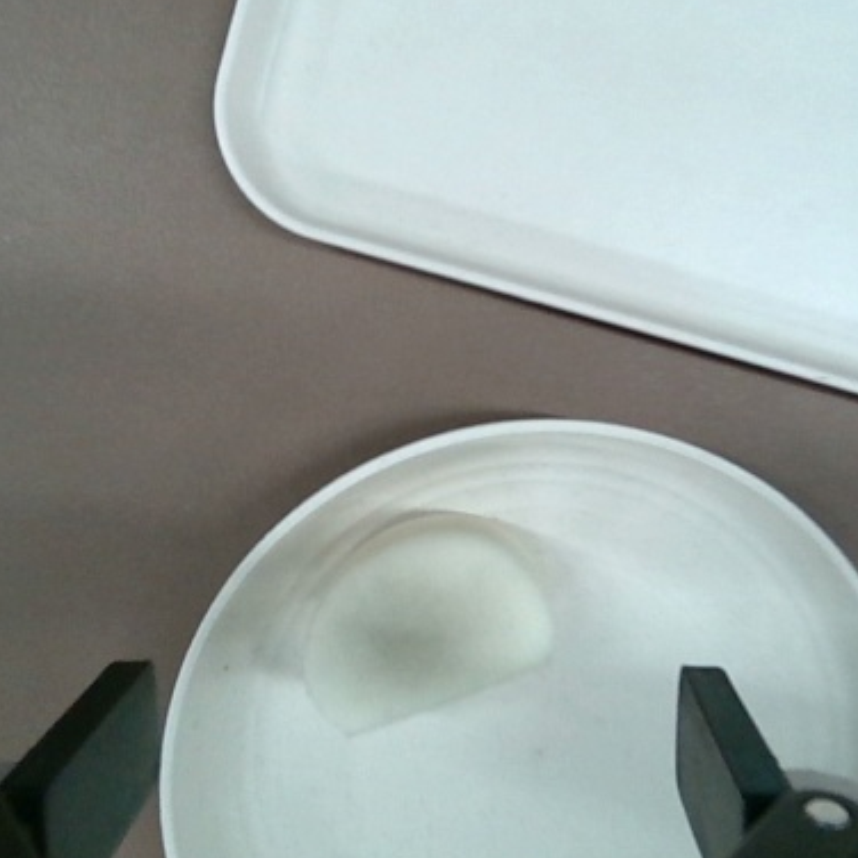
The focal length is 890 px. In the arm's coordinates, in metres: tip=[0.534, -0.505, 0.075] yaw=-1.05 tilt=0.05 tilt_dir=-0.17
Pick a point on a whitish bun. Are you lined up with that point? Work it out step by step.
Whitish bun: at (421, 626)
Where the gripper would land: (424, 614)
Error right in the picture ≈ -0.001 m
Error up in the picture ≈ -0.003 m
Picture right, in the arm's axes = (cos(yaw), sin(yaw)) = (cos(-1.05), sin(-1.05)) = (0.498, -0.867)
Picture up, in the arm's axes = (-sin(yaw), cos(yaw)) = (0.867, 0.498)
Move = error right · picture right + error up · picture up = -0.001 · (0.498, -0.867) + (-0.003) · (0.867, 0.498) = (-0.003, -0.001) m
Target = tip + move = (0.534, -0.505) + (-0.003, -0.001) = (0.531, -0.506) m
Length of the move = √((-0.003)² + (-0.001)²) = 0.003 m
Lined up (within 0.02 m)? 0.003 < 0.02, so yes
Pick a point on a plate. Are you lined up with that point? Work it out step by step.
Plate: at (649, 786)
Where the gripper would land: (424, 614)
Error right in the picture ≈ 0.061 m
Error up in the picture ≈ -0.055 m
Picture right, in the arm's axes = (cos(yaw), sin(yaw)) = (cos(-1.05), sin(-1.05)) = (0.498, -0.867)
Picture up, in the arm's axes = (-sin(yaw), cos(yaw)) = (0.867, 0.498)
Move = error right · picture right + error up · picture up = 0.061 · (0.498, -0.867) + (-0.055) · (0.867, 0.498) = (-0.017, -0.080) m
Target = tip + move = (0.534, -0.505) + (-0.017, -0.080) = (0.517, -0.585) m
Length of the move = √((-0.017)² + (-0.080)²) = 0.082 m
Lined up (within 0.02 m)? 0.082 ≥ 0.02, so no
